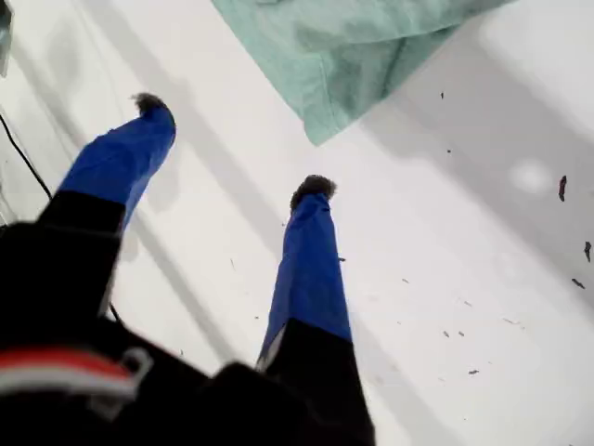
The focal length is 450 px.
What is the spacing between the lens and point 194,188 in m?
0.349

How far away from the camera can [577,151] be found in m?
0.177

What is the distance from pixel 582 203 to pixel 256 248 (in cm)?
21.1

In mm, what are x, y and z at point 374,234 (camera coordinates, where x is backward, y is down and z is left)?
(-260, 7, -46)

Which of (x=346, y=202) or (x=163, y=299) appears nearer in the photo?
(x=346, y=202)

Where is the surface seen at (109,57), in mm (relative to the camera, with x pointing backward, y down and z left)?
(-341, -123, 137)

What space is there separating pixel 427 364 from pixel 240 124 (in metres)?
0.186

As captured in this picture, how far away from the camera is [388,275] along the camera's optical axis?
26.4 cm

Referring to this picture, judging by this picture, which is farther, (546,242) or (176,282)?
(176,282)

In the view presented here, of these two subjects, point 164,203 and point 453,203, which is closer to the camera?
point 453,203

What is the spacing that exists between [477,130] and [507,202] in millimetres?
34

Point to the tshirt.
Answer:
[371, 46]

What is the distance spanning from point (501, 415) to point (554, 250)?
105 millimetres

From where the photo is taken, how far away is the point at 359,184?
25.3cm

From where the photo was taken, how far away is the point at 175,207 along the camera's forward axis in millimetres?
376

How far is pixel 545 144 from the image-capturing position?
0.604 ft

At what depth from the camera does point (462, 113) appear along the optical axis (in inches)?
7.97

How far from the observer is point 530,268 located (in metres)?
0.206
